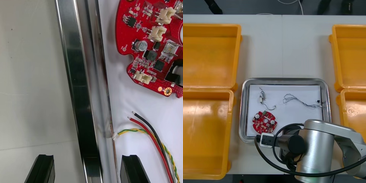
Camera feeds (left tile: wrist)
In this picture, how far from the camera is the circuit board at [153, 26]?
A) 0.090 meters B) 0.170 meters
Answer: A) 0.090 meters
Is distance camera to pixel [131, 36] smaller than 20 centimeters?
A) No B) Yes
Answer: B) Yes
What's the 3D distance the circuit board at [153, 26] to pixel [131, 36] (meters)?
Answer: 0.014 meters
